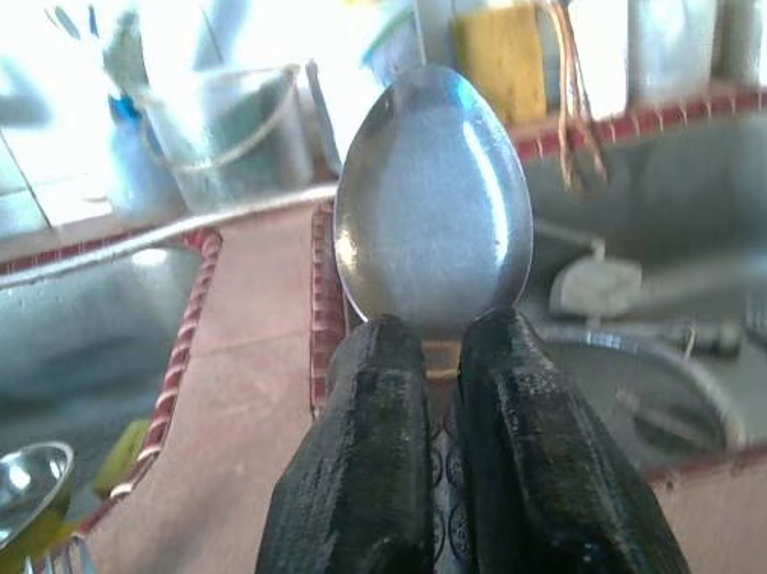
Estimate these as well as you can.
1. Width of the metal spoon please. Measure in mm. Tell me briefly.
Around 37 mm across.
